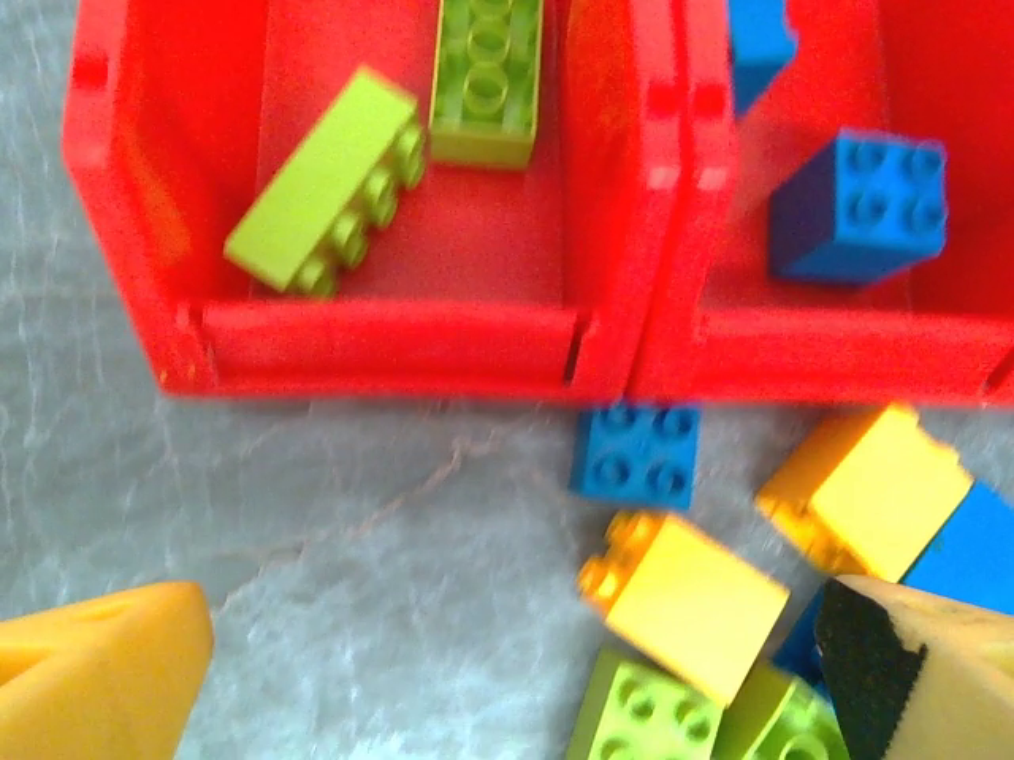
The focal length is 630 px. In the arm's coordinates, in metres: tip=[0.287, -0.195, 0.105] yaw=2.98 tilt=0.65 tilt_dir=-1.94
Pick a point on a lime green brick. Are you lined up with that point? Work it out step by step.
Lime green brick: at (639, 713)
Going straight down, the gripper lands at: (462, 555)
Gap right in the image ≈ 0.045 m
Gap up in the image ≈ -0.041 m
Image right, in the arm's axes = (cos(yaw), sin(yaw)) = (cos(2.98), sin(2.98)) = (-0.987, 0.161)
Image up, in the arm's axes = (-sin(yaw), cos(yaw)) = (-0.161, -0.987)
Move = gap right × image right + gap up × image up = 0.045 × (-0.987, 0.161) + (-0.041) × (-0.161, -0.987) = (-0.038, 0.048) m
New position = tip + move = (0.287, -0.195) + (-0.038, 0.048) = (0.249, -0.147) m
Length of the move = √((-0.038)² + 0.048²) = 0.061 m
Lined up (within 0.02 m)? 0.061 ≥ 0.02, so no
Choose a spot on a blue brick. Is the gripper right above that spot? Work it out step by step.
Blue brick: at (636, 452)
Going straight down, the gripper lands at: (462, 555)
Gap right in the image ≈ 0.048 m
Gap up in the image ≈ 0.029 m
Image right, in the arm's axes = (cos(yaw), sin(yaw)) = (cos(2.98), sin(2.98)) = (-0.987, 0.161)
Image up, in the arm's axes = (-sin(yaw), cos(yaw)) = (-0.161, -0.987)
Move = gap right × image right + gap up × image up = 0.048 × (-0.987, 0.161) + 0.029 × (-0.161, -0.987) = (-0.052, -0.021) m
New position = tip + move = (0.287, -0.195) + (-0.052, -0.021) = (0.235, -0.216) m
Length of the move = √((-0.052)² + (-0.021)²) = 0.056 m
Lined up (within 0.02 m)? 0.056 ≥ 0.02, so no
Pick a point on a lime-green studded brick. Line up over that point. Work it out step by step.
Lime-green studded brick: at (336, 189)
Going straight down, the gripper lands at: (462, 555)
Gap right in the image ≈ -0.036 m
Gap up in the image ≈ 0.097 m
Image right, in the arm's axes = (cos(yaw), sin(yaw)) = (cos(2.98), sin(2.98)) = (-0.987, 0.161)
Image up, in the arm's axes = (-sin(yaw), cos(yaw)) = (-0.161, -0.987)
Move = gap right × image right + gap up × image up = -0.036 × (-0.987, 0.161) + 0.097 × (-0.161, -0.987) = (0.020, -0.102) m
New position = tip + move = (0.287, -0.195) + (0.020, -0.102) = (0.307, -0.297) m
Length of the move = √(0.020² + (-0.102)²) = 0.104 m
Lined up before the move (within 0.02 m)? 0.104 ≥ 0.02, so no
